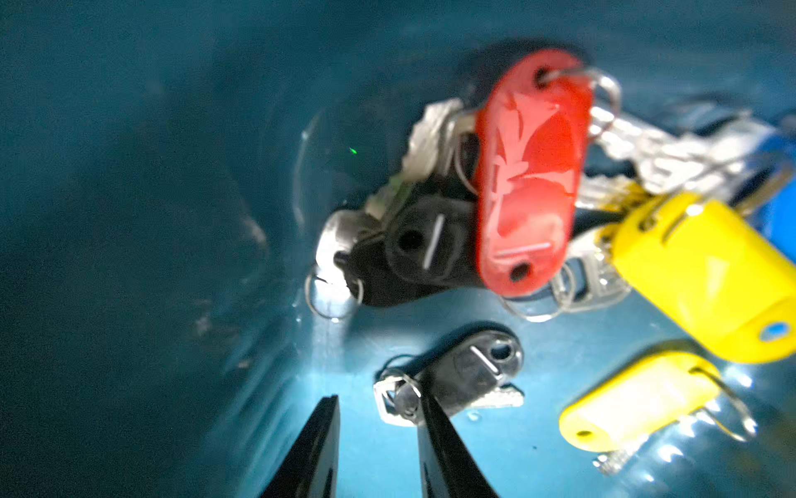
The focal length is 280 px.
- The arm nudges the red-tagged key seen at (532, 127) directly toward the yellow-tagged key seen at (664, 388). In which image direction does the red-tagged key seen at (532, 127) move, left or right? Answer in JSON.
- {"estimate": "right"}
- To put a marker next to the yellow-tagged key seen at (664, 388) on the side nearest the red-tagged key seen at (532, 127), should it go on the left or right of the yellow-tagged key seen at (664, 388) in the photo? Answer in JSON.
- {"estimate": "left"}
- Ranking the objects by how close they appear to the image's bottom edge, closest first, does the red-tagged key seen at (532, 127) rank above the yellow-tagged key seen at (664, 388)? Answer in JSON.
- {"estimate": "no"}
